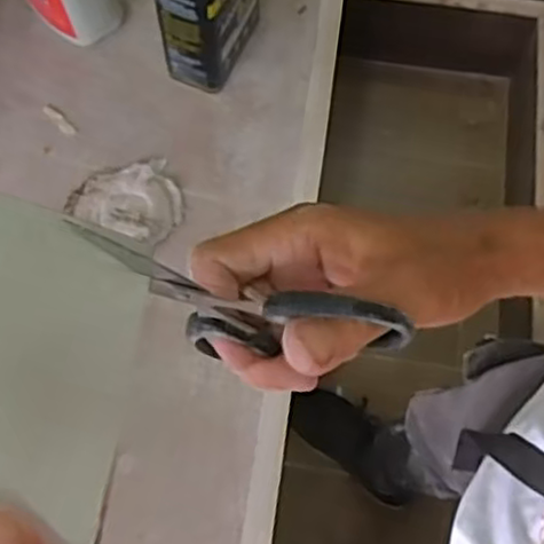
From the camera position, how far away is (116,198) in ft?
3.58

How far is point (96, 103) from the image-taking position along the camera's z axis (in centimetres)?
114.5

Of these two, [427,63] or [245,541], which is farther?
[427,63]

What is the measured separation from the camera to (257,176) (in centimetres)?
110.9

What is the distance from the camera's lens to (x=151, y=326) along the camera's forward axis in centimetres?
103.9

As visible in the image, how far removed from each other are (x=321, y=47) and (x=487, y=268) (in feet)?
2.92

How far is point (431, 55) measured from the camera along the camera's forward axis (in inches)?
59.56

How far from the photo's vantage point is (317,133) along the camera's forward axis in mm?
1065

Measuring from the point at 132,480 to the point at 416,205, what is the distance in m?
0.74

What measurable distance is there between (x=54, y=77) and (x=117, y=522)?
0.64m

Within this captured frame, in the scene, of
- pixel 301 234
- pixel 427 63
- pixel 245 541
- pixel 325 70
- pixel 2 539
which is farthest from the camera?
pixel 427 63

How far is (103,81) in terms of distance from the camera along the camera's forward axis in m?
1.16

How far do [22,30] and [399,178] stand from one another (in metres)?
0.71

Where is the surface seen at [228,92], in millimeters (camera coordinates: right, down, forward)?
(-65, -268, 1151)

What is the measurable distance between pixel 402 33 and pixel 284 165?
50.3 centimetres

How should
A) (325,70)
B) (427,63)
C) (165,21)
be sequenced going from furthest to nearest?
1. (427,63)
2. (325,70)
3. (165,21)

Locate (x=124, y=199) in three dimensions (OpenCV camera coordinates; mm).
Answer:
(-206, -101, 1089)

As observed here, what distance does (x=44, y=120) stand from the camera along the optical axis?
3.721ft

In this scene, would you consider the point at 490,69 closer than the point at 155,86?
No

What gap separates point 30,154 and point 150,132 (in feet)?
0.58

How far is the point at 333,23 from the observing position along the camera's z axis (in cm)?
115.8

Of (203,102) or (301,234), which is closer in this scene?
(301,234)

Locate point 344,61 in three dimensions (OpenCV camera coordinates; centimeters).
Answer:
(14.1, -41.2, 150.6)
